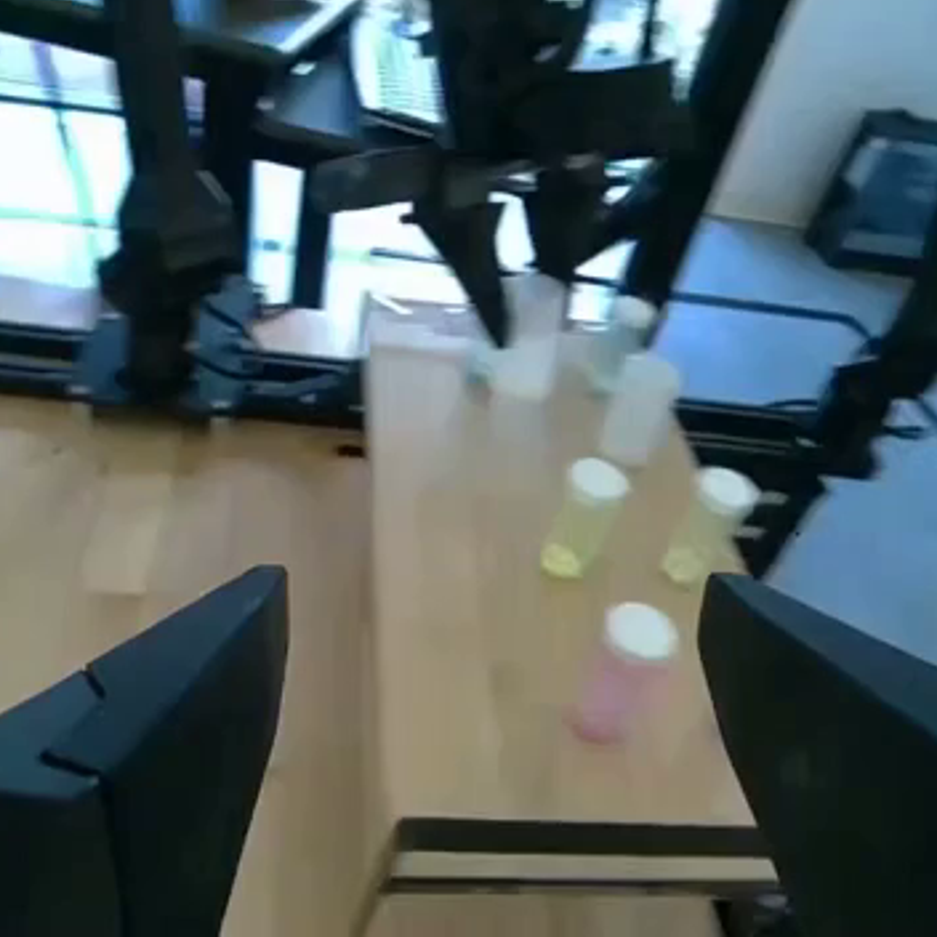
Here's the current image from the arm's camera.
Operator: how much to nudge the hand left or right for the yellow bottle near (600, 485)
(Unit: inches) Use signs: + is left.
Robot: -2.7
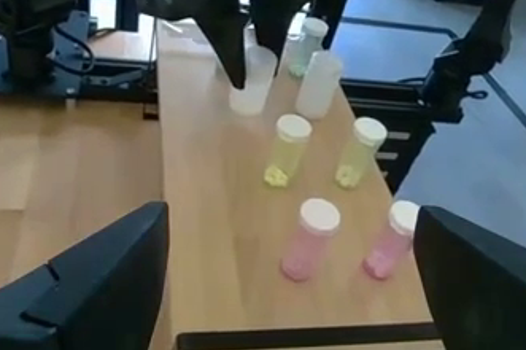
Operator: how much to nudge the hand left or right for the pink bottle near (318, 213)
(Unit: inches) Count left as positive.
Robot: -1.4
